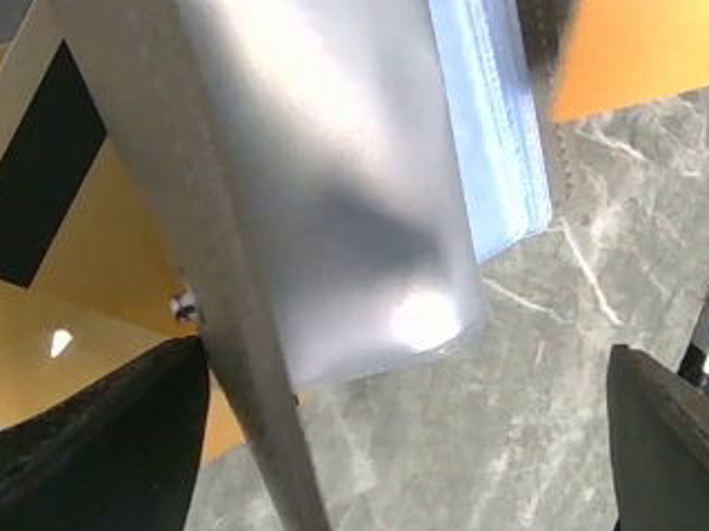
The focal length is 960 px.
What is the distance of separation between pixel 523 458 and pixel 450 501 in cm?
2.3

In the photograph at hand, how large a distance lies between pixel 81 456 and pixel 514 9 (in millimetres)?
118

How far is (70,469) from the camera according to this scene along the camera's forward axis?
0.321 ft

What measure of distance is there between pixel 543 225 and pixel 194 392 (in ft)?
0.312

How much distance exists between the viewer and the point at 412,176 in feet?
0.515

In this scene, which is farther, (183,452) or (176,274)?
(176,274)

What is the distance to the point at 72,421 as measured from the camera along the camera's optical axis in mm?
110

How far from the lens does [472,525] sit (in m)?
0.236

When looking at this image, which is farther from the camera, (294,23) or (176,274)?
(176,274)

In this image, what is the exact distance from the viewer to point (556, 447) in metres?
0.242

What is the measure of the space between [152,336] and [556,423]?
0.111 m

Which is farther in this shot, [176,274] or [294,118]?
[176,274]

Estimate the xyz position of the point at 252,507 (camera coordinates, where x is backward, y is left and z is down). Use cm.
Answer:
(-19.9, 2.0, 4.9)

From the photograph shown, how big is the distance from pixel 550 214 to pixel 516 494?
0.251 feet

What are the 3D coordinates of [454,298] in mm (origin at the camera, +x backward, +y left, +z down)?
(-168, -18, 6)

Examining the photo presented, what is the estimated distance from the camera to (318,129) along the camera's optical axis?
145 mm

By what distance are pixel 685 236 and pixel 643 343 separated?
3.0cm

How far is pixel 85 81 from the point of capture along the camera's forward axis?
141mm

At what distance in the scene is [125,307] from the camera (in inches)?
6.69

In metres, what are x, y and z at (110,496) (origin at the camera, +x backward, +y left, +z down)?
(-0.109, 0.027, 0.025)

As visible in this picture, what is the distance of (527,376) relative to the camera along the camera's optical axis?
0.749 ft
